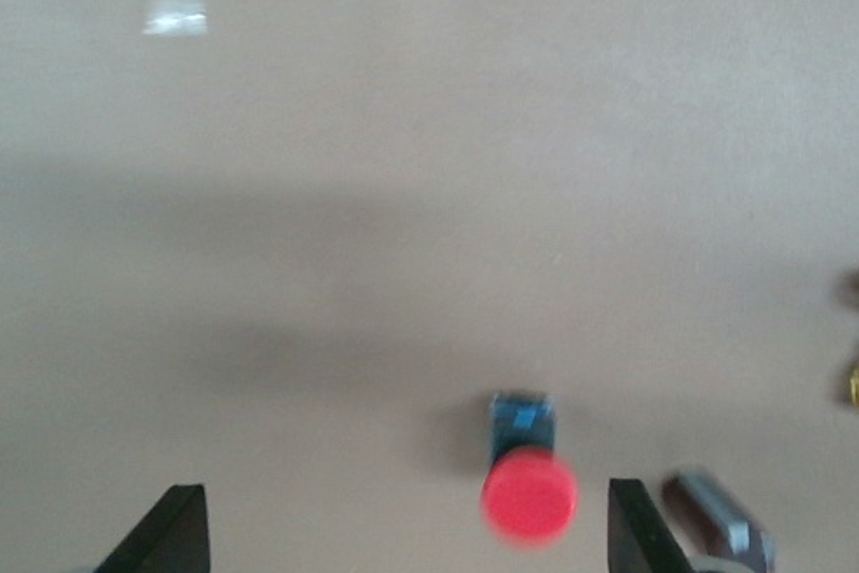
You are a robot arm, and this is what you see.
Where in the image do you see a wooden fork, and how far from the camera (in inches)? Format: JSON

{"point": null, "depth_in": null}

